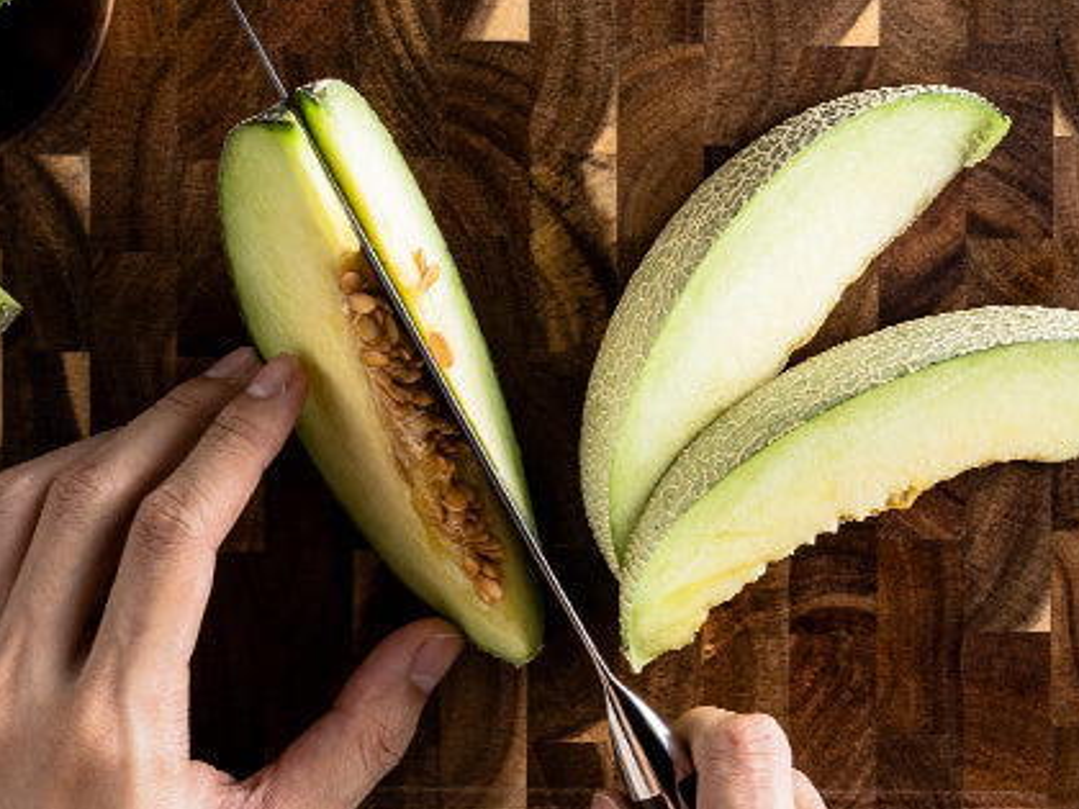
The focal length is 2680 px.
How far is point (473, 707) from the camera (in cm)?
66.7
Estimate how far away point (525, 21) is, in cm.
66.4
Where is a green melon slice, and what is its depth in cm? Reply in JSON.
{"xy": [371, 394], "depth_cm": 63.0}
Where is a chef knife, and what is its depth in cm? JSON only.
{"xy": [628, 710], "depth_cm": 60.6}
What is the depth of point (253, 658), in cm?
66.8
